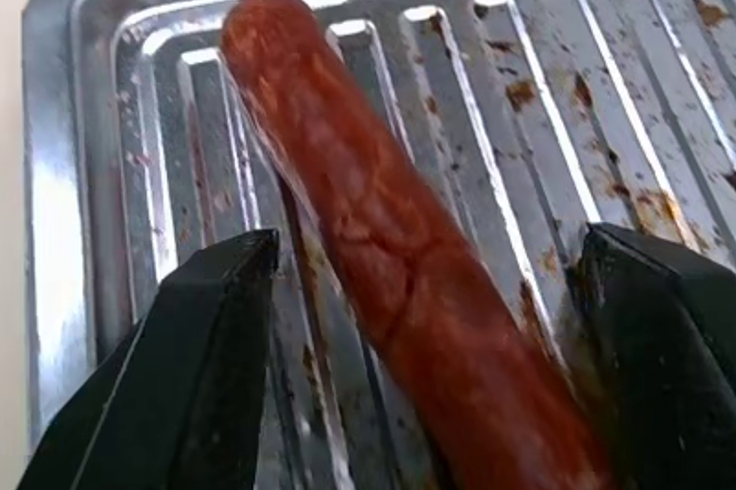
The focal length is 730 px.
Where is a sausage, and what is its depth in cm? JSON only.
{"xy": [522, 448], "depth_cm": 8.0}
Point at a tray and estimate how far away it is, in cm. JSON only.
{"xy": [663, 48], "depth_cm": 13.0}
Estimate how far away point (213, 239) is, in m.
0.107
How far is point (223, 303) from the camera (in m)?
0.079
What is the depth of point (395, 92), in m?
0.122
